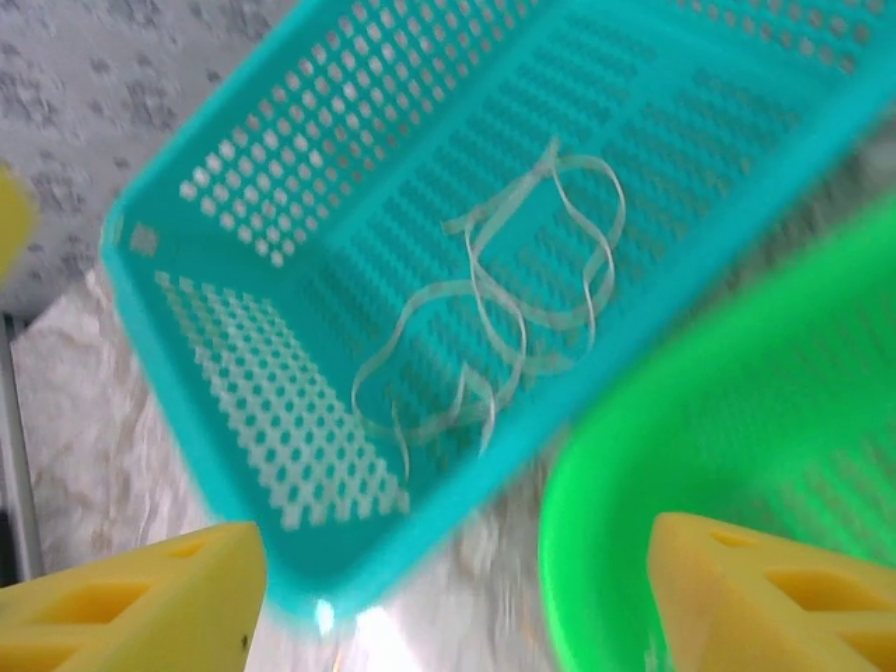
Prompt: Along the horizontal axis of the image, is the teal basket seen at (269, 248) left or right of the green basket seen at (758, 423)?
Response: left

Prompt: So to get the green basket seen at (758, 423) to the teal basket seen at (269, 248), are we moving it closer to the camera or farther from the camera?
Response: farther

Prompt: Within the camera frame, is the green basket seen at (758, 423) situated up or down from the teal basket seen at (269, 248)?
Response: down

